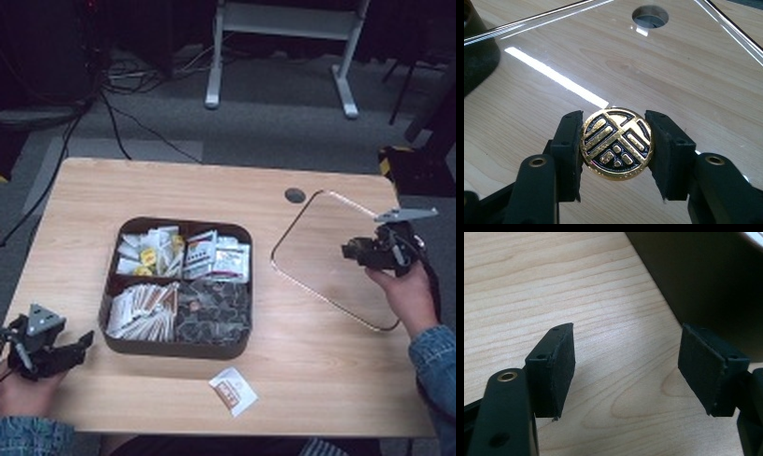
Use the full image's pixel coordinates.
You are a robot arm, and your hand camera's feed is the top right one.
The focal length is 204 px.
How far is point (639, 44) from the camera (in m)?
0.26
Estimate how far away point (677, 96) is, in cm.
21.6
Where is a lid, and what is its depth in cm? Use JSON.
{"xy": [616, 144], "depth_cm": 8.6}
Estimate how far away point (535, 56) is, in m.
0.26
